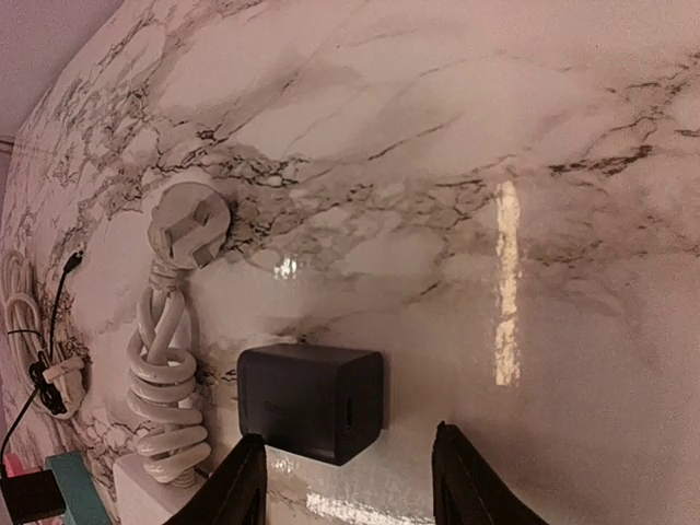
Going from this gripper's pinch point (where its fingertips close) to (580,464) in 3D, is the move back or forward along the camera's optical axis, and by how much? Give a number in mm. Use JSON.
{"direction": "back", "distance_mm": 17}

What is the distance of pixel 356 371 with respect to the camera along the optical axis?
0.095 m

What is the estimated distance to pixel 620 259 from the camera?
77mm

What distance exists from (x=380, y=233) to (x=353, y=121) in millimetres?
40

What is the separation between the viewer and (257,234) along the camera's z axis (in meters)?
0.139

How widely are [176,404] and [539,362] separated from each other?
133mm

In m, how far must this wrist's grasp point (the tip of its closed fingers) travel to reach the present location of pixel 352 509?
0.038

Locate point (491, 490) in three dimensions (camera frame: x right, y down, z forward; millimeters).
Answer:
(30, 47, 63)

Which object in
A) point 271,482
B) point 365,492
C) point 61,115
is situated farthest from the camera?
point 61,115

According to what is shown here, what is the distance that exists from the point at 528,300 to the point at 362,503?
85 mm

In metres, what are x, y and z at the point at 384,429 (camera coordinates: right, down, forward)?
(0.013, 0.052, 0.107)

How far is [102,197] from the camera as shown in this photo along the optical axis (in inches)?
8.67

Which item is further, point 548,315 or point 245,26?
point 245,26

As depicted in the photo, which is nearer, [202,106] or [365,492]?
[365,492]

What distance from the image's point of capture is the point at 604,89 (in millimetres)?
80

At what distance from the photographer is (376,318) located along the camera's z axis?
0.366 feet

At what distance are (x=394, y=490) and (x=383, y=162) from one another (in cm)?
10.4

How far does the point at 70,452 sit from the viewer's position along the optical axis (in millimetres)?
235

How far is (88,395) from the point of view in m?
0.222

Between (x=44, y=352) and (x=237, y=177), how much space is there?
283 millimetres

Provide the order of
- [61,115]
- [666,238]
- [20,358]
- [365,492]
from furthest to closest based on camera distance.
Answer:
[61,115], [20,358], [365,492], [666,238]

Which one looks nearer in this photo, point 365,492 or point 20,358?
point 365,492

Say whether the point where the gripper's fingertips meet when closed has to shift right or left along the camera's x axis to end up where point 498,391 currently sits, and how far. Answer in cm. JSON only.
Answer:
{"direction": "right", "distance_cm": 4.1}

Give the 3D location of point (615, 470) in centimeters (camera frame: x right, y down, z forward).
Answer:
(7.3, 5.6, 7.1)

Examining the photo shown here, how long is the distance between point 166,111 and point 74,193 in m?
0.143

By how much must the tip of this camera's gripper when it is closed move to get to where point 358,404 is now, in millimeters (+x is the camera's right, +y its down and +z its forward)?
(3, -14, 2)

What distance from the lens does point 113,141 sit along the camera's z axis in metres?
0.221
